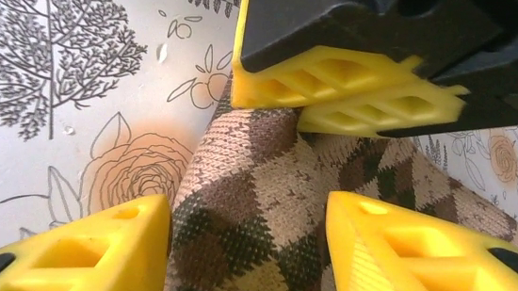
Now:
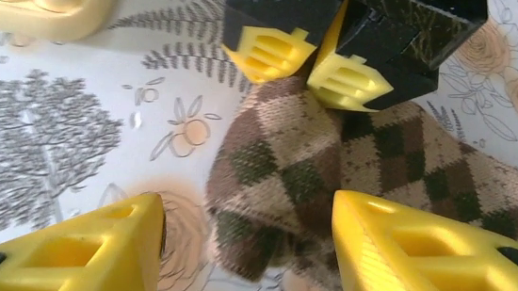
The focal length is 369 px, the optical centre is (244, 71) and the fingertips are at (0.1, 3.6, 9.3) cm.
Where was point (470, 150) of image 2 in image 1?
[457, 185]
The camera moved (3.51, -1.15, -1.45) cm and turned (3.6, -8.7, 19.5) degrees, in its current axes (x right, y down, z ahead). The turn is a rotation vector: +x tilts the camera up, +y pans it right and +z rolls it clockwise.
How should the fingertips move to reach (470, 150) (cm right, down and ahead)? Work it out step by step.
In image 1: (457, 185)
Lens distortion: small
Without the rotation = (457, 185) rotated by (-3.6, 8.7, -19.5) degrees = (578, 126)
Disparity in x = 578 - 470 = 108 px
Pixels from centre = 578 - 244 = 334 px
Depth = (focal length * move right - pixels from centre * move ahead) / disparity = (369 * 3.51 - 334 * (-1.45)) / 108 = (1295.19 - (-484.3)) / 108 = 1779.49 / 108 = 16.5 cm
Right of the camera = (x - centre x) * depth / focal length = (470 - 244) * 16.5 / 369 = 10.1 cm
Down from the camera = (y - centre y) * depth / focal length = (150 - 71) * 16.5 / 369 = 3.5 cm
Offset = (right, down, depth) - fingertips = (10.1, 3.5, 16.5) - (0.1, 3.6, 9.3) = (10.0, -0.1, 7.2) cm
Between the fingers? no
